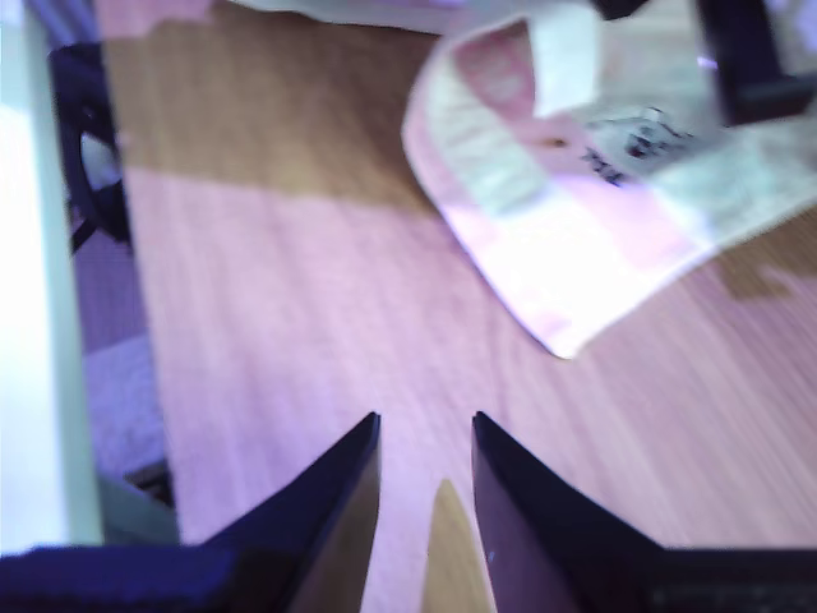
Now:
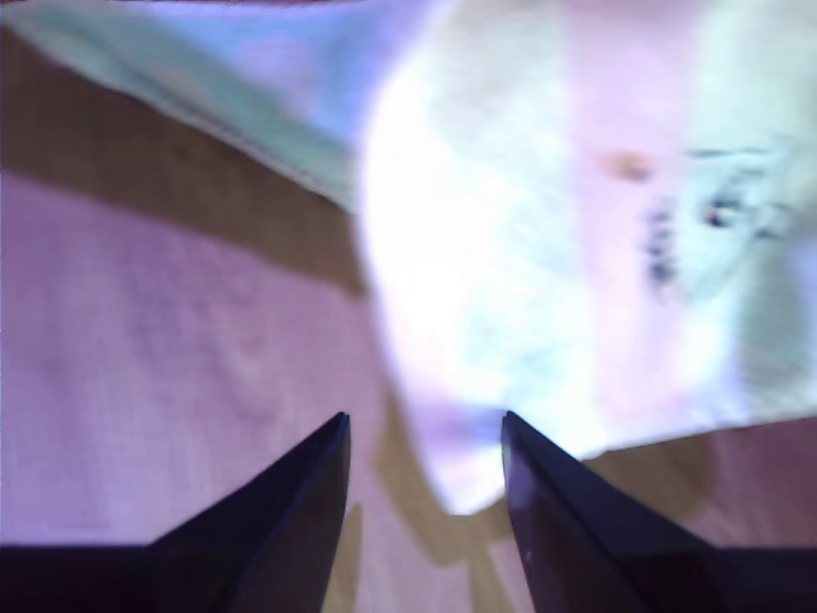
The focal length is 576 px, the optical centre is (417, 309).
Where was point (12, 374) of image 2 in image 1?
[249, 243]
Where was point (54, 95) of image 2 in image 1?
[249, 35]
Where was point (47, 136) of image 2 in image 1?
[249, 66]
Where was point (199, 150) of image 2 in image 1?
[366, 45]
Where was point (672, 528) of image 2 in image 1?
on the gripper
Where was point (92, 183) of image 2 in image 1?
[287, 93]
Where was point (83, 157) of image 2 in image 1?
[277, 75]
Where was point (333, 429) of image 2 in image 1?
on the gripper
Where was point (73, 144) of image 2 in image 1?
[268, 68]
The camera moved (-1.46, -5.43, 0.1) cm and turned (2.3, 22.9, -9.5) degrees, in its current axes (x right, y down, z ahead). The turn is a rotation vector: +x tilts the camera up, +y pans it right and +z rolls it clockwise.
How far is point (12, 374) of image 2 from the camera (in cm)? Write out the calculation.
Match in image 1: (249, 243)
Lens distortion: small
With the camera's turn undone = (249, 243) rotated by (-2.3, -22.9, 9.5) degrees = (-33, 199)
Shift in y = 199 - 374 = -175 px
Pixels from centre = 199 - 309 = -110 px
Depth = (focal length * move down - pixels from centre * move ahead) / shift = (576 * (-5.43) - (-110) * 0.1) / (-175) = (-3127.68 - (-11)) / (-175) = -3116.68 / (-175) = 17.8 cm
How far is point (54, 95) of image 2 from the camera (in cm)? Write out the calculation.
Match in image 1: (249, 35)
Lens distortion: small
With the camera's turn undone = (249, 35) rotated by (-2.3, -22.9, 9.5) degrees = (19, -41)
Shift in y = -41 - 95 = -136 px
Pixels from centre = -41 - 309 = -350 px
Depth = (focal length * move down - pixels from centre * move ahead) / shift = (576 * (-5.43) - (-350) * 0.1) / (-136) = (-3127.68 - (-35)) / (-136) = -3092.68 / (-136) = 22.7 cm
